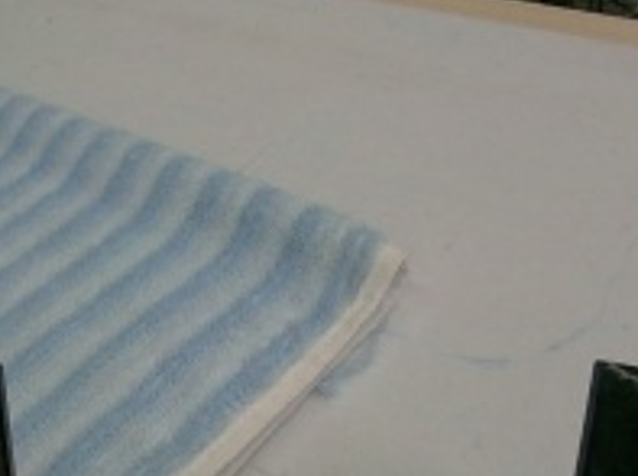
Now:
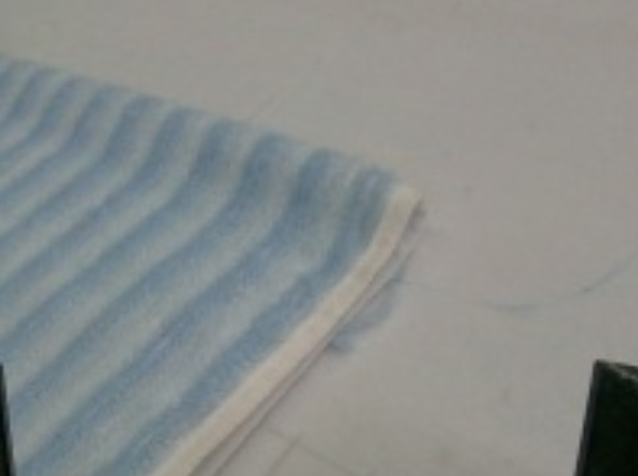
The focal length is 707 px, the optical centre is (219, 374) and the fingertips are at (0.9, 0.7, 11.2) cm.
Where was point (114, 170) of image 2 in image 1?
[114, 211]
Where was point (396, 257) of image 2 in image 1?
[380, 309]
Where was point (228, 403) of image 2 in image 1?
[218, 441]
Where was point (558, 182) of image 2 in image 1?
[531, 245]
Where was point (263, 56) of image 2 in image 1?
[259, 110]
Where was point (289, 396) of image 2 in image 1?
[275, 438]
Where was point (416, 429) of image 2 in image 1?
[394, 472]
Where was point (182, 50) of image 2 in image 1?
[182, 98]
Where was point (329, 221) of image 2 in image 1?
[319, 273]
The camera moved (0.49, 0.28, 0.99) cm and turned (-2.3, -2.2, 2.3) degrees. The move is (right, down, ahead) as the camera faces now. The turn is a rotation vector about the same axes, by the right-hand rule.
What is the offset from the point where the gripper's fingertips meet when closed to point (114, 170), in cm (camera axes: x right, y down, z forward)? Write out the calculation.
Match in image 1: (114, 211)
Lens distortion: small, but there's too little parallax to triangulate reliably
Depth by eye: about 24.9 cm
Right of the camera = (x - centre x) * depth / focal length = (114 - 219) * 24.9 / 707 = -3.7 cm
Down from the camera = (y - centre y) * depth / focal length = (170 - 374) * 24.9 / 707 = -7.2 cm
Offset = (right, down, depth) - fingertips = (-3.7, -7.2, 24.9) - (0.9, 0.7, 11.2) = (-4.6, -7.9, 13.7) cm
Would the fingertips close on that exact spot? no
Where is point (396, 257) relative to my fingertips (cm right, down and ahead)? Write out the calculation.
Match in image 1: (380, 309)
Lens distortion: small
Without the rotation = (380, 309) rotated by (2.3, 2.2, -2.3) degrees = (406, 272)
Parallax in y = 272 - 257 = 15 px
Pixels from centre = 272 - 374 = -102 px
Depth = (focal length * move down - pixels from centre * move ahead) / parallax = (707 * 0.28 - (-102) * 0.99) / 15 = (197.96 - (-100.98)) / 15 = 298.94 / 15 = 19.9 cm
Right of the camera = (x - centre x) * depth / focal length = (396 - 219) * 19.9 / 707 = 5.0 cm
Down from the camera = (y - centre y) * depth / focal length = (257 - 374) * 19.9 / 707 = -3.3 cm
Offset = (right, down, depth) - fingertips = (5.0, -3.3, 19.9) - (0.9, 0.7, 11.2) = (4.1, -4.0, 8.7) cm
Would the fingertips close on that exact spot? no
